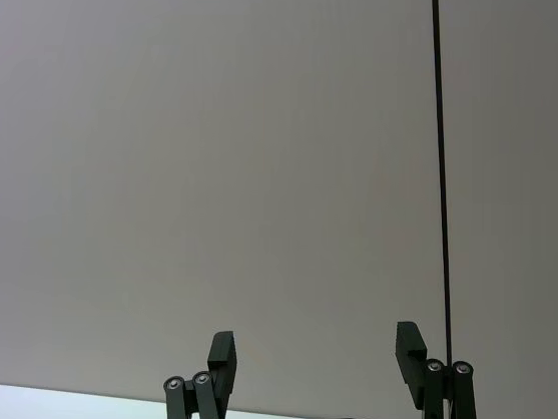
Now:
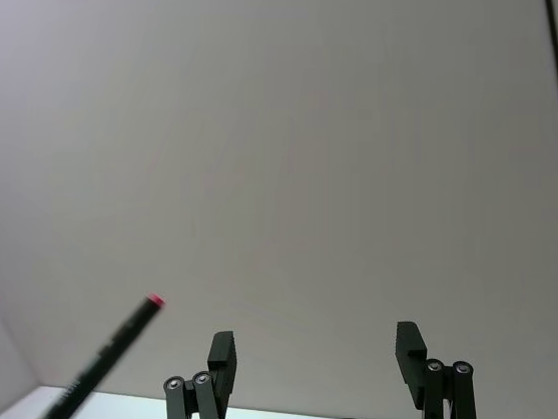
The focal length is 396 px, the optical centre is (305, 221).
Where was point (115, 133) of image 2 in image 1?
[10, 78]
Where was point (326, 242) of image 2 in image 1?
[227, 225]
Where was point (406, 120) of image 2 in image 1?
[316, 119]
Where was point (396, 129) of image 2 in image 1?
[306, 126]
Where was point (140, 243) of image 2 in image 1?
[24, 204]
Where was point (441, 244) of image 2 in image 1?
[333, 239]
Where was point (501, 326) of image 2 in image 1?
[376, 320]
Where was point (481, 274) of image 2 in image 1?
[364, 271]
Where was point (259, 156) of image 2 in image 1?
[171, 131]
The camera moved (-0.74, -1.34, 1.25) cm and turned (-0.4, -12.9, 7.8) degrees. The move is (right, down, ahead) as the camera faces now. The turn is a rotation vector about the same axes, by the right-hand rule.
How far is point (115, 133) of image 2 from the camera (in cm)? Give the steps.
Same point in image 1: (10, 78)
Lens distortion: small
Without the rotation = (10, 78) rotated by (0.4, 12.9, -7.8) degrees = (116, 124)
Parallax in y = 124 − 133 = -9 px, too small to triangulate
Depth ≈ 45.1 cm
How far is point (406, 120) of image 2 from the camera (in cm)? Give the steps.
Same point in image 1: (316, 119)
Lens distortion: small
Without the rotation = (316, 119) rotated by (0.4, 12.9, -7.8) degrees = (392, 106)
Parallax in x = 392 − 406 = -14 px
Pixels from centre = 392 − 305 = 87 px
Depth = (focal length × move right − pixels from centre × move ahead) / parallax = (396 × (-0.74) − 87 × 1.25) / (-14) = (-293.04 − 108.75) / (-14) = -401.79 / (-14) = 28.7 cm
